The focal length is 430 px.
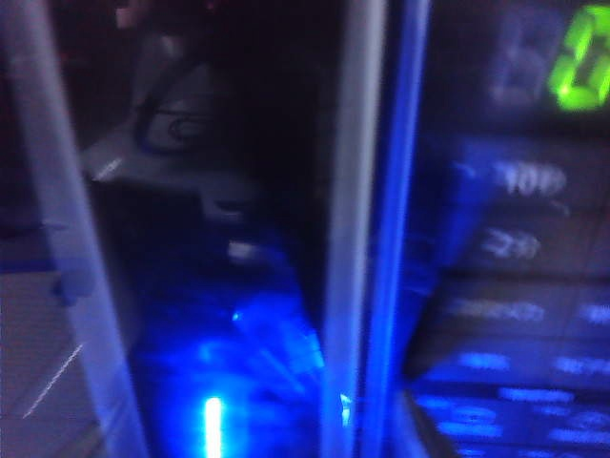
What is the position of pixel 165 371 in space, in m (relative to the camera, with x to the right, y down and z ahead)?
(-0.030, 0.030, 0.090)

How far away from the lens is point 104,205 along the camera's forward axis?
0.078 m

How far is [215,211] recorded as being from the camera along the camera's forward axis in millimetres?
77

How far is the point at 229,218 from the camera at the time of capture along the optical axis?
0.254 feet

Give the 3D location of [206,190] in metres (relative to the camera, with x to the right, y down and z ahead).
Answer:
(-0.018, -0.006, 0.076)

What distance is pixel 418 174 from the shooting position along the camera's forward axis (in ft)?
0.241

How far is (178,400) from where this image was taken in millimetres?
93

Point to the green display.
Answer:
(581, 62)

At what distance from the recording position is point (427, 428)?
8.3cm

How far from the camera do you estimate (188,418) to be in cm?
9.5

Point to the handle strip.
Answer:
(357,229)

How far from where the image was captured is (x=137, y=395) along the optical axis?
9.1 cm
